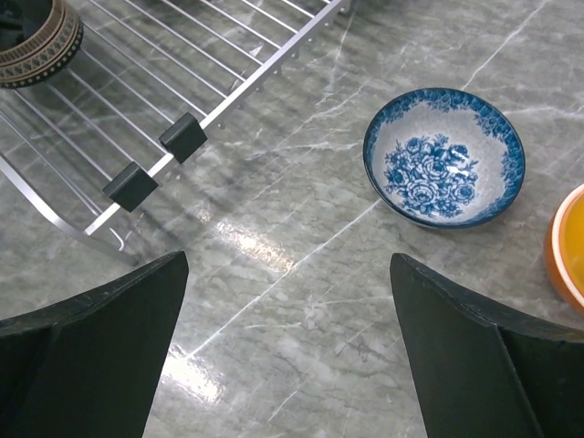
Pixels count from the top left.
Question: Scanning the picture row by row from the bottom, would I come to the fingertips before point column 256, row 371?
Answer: No.

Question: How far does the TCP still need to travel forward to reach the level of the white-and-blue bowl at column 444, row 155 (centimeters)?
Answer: 16.3 centimeters.

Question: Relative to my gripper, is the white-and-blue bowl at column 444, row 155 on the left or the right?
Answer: Right.

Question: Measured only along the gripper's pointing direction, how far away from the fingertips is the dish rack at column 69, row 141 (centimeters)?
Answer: 19.5 centimeters.

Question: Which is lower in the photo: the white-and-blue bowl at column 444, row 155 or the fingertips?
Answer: The fingertips.

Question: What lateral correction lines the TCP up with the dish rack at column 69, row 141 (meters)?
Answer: Left 0.220 meters.

